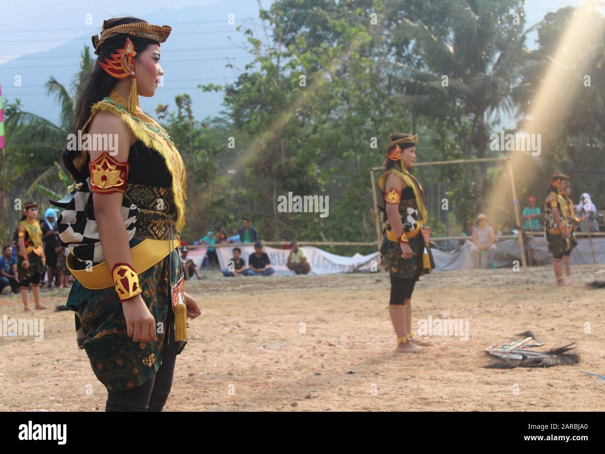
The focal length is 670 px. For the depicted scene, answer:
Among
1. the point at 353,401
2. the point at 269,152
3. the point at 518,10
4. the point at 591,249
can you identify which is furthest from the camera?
the point at 518,10

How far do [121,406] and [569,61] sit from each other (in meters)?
24.7

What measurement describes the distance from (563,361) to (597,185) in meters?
21.3

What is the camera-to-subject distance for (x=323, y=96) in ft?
68.8

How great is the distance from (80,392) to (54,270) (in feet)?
32.4

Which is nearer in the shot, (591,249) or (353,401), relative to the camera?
(353,401)

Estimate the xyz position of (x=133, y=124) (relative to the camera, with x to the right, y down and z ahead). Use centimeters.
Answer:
(-60, -37, 238)

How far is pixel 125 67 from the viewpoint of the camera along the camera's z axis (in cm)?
248

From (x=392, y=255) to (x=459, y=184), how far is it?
19.3 meters

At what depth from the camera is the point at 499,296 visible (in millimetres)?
10028

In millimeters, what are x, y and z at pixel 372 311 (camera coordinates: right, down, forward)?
(952, 1142, 9038)

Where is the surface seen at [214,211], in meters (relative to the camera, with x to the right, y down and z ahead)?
(-2.61, -0.47, 19.86)

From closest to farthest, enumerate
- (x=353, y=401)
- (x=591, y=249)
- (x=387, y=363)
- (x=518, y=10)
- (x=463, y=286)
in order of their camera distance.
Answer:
(x=353, y=401)
(x=387, y=363)
(x=463, y=286)
(x=591, y=249)
(x=518, y=10)

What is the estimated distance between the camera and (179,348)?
2.59 meters

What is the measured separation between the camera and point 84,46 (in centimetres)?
1819

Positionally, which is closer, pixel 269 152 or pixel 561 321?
pixel 561 321

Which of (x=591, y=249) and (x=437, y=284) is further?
(x=591, y=249)

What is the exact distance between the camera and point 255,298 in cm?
1113

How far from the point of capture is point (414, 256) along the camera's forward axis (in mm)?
6007

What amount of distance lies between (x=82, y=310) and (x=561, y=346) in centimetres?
479

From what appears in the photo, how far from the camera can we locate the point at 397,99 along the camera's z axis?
22.2 meters

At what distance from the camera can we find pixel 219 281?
14.4 meters

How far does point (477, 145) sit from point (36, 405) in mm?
21191
